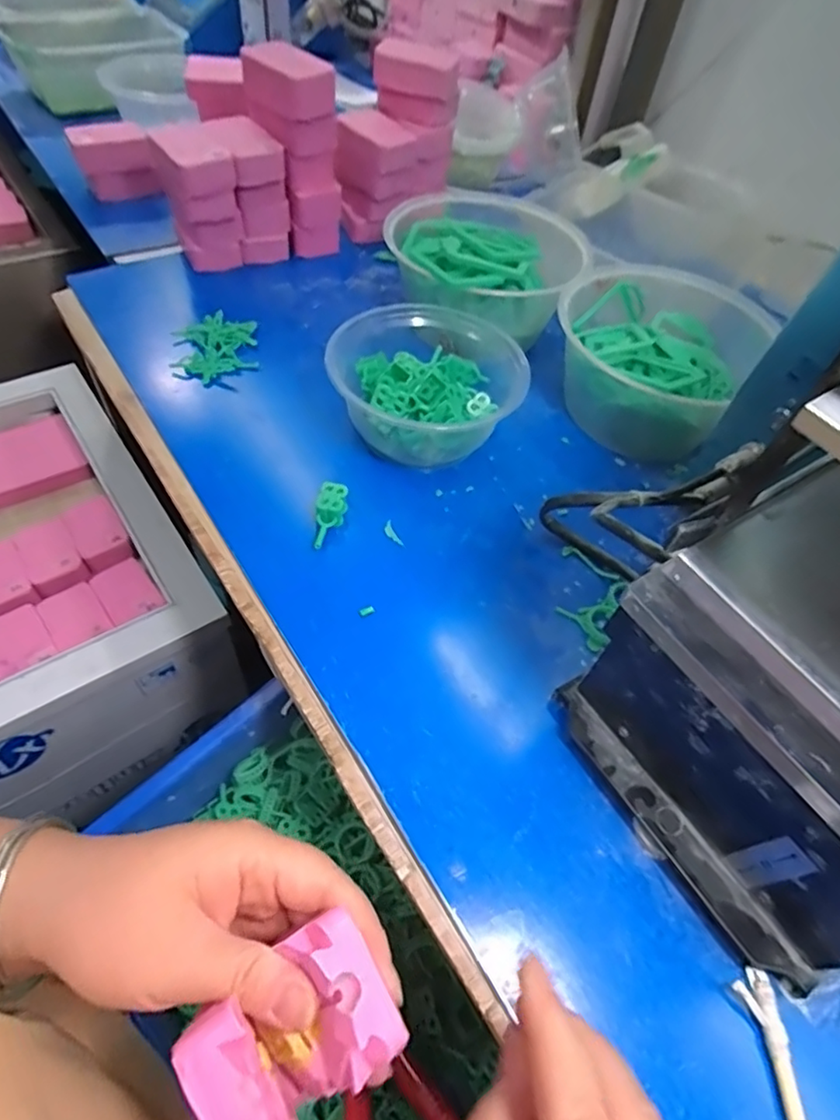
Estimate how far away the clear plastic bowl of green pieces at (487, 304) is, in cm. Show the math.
Opposite edges: (387, 215), (561, 292)
Physical span ≈ 16.3 cm
Span in pixels = √((561 − 387)² + (292 − 215)²) = 190 px
Focal length ≈ 590 px
Distance = focal length × physical span ÷ span in pixels = 590 × 16.3 ÷ 190 = 50.6 cm
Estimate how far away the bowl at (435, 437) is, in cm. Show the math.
Opposite edges: (325, 369), (530, 369)
Physical span ≈ 14.9 cm
Span in pixels = 530 − 325 = 205 px
Distance = focal length × physical span ÷ span in pixels = 590 × 14.9 ÷ 205 = 42.9 cm
